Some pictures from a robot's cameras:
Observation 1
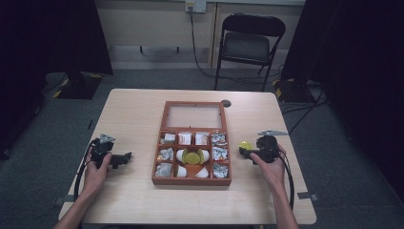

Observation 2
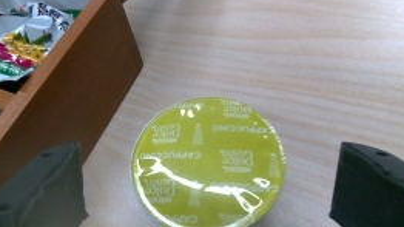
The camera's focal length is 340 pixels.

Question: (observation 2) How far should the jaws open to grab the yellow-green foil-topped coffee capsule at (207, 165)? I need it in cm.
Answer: The yellow-green foil-topped coffee capsule at (207, 165) is roughly 5.2 cm across.

